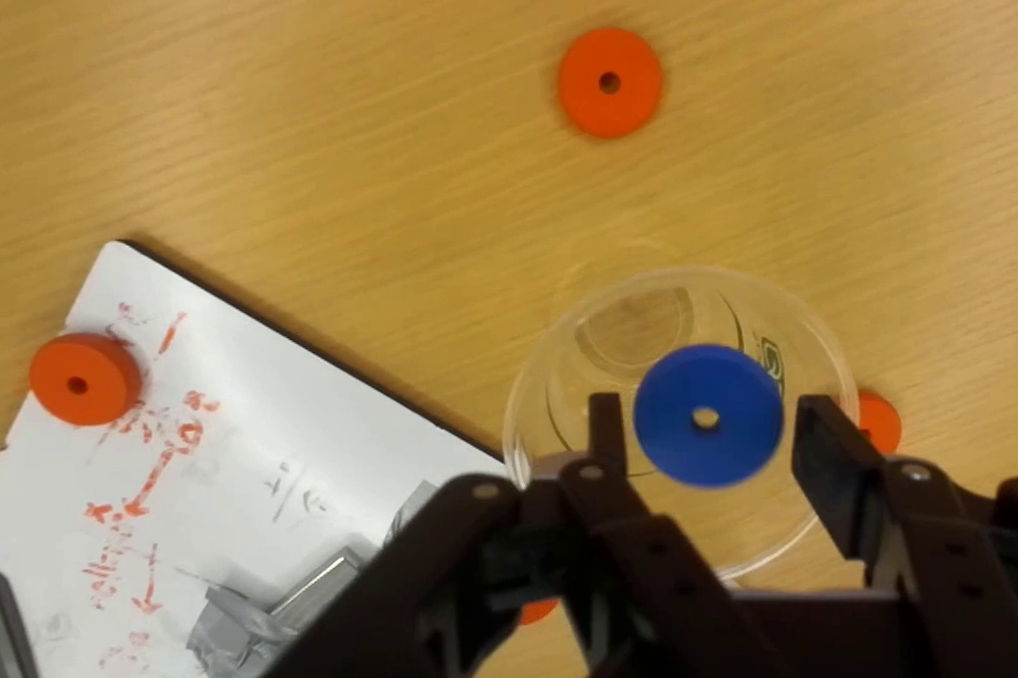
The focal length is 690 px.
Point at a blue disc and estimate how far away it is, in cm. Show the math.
Pixel: (708, 446)
Edges: (633, 416), (782, 416)
Size in the image = 782 - 633 = 149 px
Real size ≈ 3.4 cm
Distance from the camera = focal length · real size / size in the image = 690 · 3.4 / 149 = 15.7 cm
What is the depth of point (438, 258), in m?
0.27
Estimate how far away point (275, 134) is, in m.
0.26
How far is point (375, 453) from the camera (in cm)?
29.4
